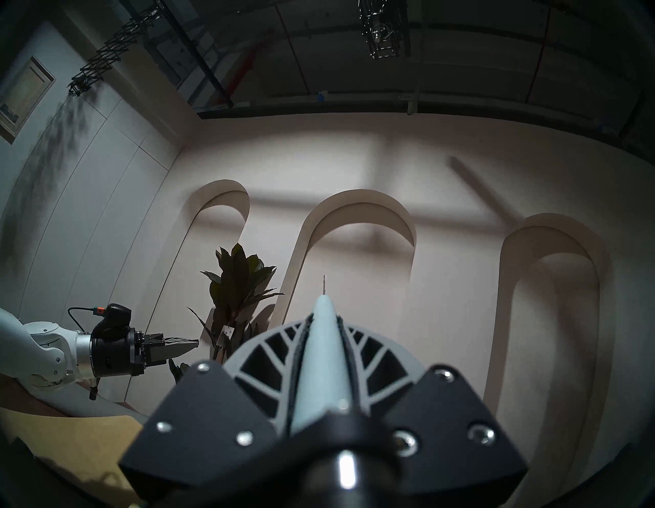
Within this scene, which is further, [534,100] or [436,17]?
[534,100]

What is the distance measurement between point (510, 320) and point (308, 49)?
3.51 metres

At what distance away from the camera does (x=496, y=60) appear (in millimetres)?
2585

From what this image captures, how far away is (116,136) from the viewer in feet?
6.15

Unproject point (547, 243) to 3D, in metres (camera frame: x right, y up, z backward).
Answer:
(1.520, 0.079, -1.481)

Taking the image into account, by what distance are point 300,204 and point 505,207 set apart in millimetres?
1404

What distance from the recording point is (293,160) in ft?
6.81

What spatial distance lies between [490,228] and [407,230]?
1.769ft

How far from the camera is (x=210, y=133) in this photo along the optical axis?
2.58 m

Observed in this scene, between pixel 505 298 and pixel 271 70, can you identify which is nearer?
pixel 505 298

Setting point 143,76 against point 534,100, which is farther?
point 534,100

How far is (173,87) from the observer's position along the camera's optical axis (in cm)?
225.3

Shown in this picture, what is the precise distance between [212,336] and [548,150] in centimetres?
265.7

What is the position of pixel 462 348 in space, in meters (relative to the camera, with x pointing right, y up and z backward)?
(0.740, -0.502, -1.260)

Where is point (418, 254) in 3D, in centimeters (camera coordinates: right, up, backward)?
(58.4, -0.1, -151.2)

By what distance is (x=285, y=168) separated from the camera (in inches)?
81.27

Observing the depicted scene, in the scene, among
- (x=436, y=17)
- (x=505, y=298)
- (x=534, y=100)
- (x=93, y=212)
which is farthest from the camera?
(x=534, y=100)

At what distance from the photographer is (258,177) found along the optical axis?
6.951 ft

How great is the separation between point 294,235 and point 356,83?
103.29 inches

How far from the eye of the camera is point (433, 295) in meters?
1.41

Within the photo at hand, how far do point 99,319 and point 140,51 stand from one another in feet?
8.34

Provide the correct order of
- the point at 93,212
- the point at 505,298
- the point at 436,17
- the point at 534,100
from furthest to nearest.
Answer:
the point at 534,100
the point at 436,17
the point at 93,212
the point at 505,298

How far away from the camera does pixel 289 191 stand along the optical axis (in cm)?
196.0
